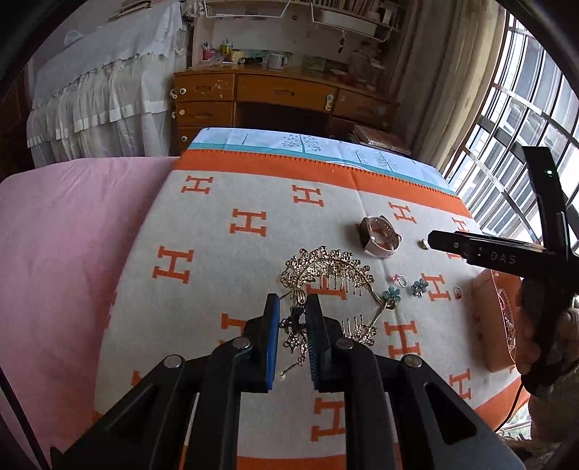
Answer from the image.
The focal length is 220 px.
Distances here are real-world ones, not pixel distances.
> Please determine how far apart point [384, 142] and point [124, 282] are. A rough figure will do. Answer in a sentence.
From point [384, 142] to point [124, 282] it is 40 inches.
> Depth to point [161, 353], please. A rough figure will do. Answer in a sentence.
The depth of point [161, 353] is 7 inches.
> Check which of point [262, 108] and point [280, 80] is farther from the camera. Answer in a sentence.
As for point [262, 108] and point [280, 80], the farther away is point [262, 108].
> How far does point [124, 282] lie from the point of view of this shot? A rough figure will do. Answer in a sentence.
Point [124, 282] sits 8 inches from the camera.
> Estimate the camera's range to point [384, 142]. A rough figure will do. Answer in a sentence.
The z-distance from the camera to point [384, 142] is 33 inches.
